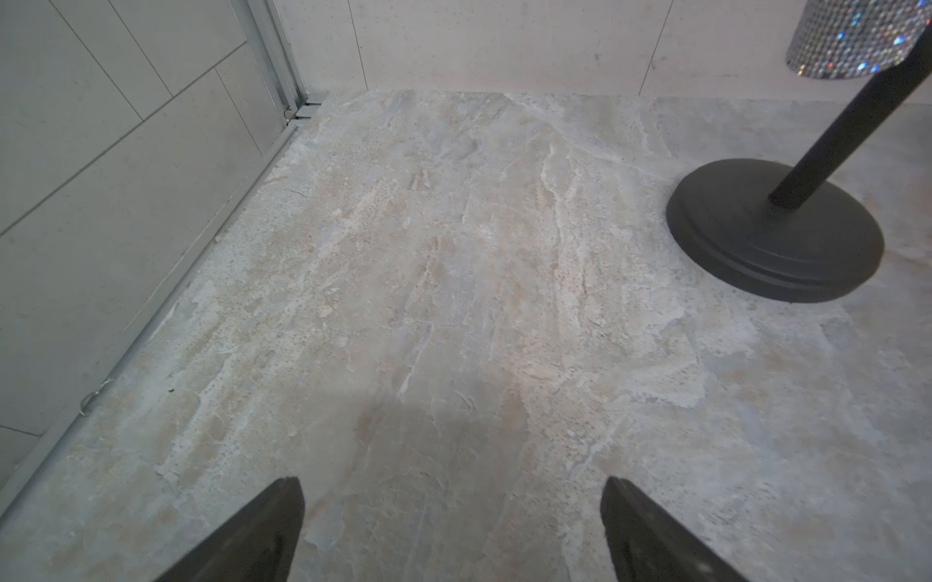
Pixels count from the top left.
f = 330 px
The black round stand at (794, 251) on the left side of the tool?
no

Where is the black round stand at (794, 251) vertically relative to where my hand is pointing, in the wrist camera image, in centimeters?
up by 2.8 centimeters

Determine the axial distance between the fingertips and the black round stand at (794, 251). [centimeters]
11.0 centimeters

